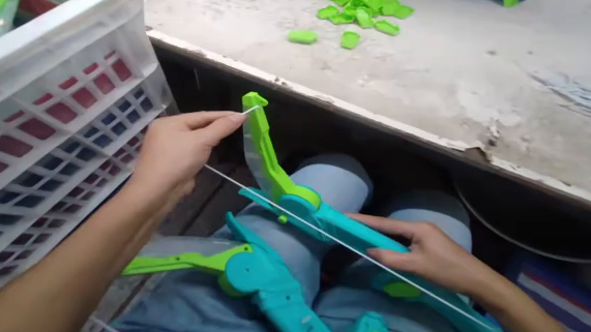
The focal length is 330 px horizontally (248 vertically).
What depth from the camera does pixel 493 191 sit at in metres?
0.761

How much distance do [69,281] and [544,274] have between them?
30.34 inches

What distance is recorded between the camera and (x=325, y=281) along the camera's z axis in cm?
51.0

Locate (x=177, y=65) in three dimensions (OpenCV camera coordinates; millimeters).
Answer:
(-176, -191, 443)

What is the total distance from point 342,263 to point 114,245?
0.996 ft

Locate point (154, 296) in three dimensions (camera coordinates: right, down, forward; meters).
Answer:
(-0.162, 0.184, 0.432)

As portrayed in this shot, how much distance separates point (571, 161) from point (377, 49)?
0.286 m

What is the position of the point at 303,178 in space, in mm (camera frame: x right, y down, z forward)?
(10, 19, 495)

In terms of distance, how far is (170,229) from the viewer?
3.223 feet

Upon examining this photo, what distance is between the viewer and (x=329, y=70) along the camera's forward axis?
41.4 cm

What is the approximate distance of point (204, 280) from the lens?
42.9cm

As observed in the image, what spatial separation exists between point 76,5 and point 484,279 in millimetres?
474

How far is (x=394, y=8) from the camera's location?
0.468 meters

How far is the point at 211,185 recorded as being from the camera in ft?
3.449

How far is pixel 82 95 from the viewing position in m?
0.328

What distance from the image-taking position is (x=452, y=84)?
0.439 m
